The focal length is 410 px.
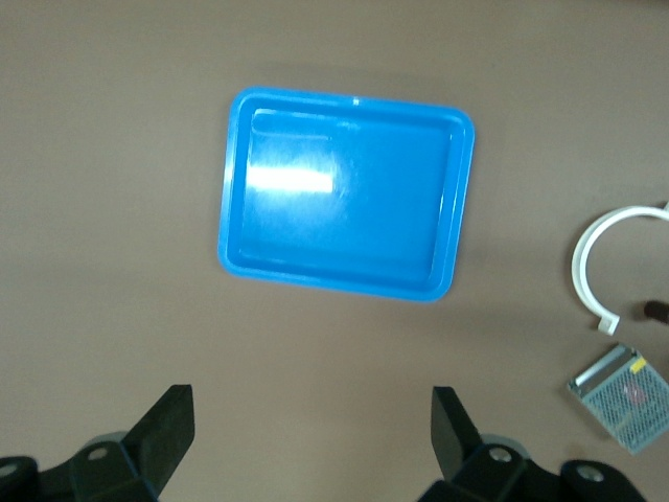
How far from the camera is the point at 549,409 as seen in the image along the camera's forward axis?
60.4cm

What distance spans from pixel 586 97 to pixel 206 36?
537 mm

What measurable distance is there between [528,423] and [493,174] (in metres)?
0.376

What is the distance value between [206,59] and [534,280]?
570 millimetres

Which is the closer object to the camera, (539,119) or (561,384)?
(539,119)

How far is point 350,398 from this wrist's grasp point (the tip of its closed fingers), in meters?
0.485

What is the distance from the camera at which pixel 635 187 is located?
0.558 metres

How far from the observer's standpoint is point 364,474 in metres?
0.635

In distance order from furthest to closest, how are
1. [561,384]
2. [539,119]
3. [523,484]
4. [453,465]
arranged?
[561,384]
[539,119]
[453,465]
[523,484]

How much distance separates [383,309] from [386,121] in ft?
0.882

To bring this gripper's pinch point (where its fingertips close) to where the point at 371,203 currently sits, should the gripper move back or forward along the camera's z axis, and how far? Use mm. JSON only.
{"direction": "forward", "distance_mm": 421}

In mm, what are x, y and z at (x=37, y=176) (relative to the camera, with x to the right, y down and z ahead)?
(-459, -121, 613)

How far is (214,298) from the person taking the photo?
617mm

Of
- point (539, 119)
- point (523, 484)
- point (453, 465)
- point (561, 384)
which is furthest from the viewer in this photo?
point (561, 384)

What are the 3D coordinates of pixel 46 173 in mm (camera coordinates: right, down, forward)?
(-444, -126, 612)

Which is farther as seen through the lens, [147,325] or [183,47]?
[147,325]

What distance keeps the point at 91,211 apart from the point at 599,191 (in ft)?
2.442

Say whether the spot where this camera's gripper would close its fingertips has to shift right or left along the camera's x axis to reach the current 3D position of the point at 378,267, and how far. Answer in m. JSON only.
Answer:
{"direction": "right", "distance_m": 0.070}

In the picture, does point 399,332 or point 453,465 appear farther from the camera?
point 399,332

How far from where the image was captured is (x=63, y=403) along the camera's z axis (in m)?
0.656

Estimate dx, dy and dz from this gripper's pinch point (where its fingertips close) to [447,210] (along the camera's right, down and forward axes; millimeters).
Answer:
(163, -124, 398)

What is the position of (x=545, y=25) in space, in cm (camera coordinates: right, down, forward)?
(28.0, -31.0, 54.1)

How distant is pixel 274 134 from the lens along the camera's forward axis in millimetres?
582

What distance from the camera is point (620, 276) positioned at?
57.4 centimetres

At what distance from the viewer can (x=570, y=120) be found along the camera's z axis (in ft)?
1.816

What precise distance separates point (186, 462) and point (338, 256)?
0.420 m

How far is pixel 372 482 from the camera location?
0.636 m
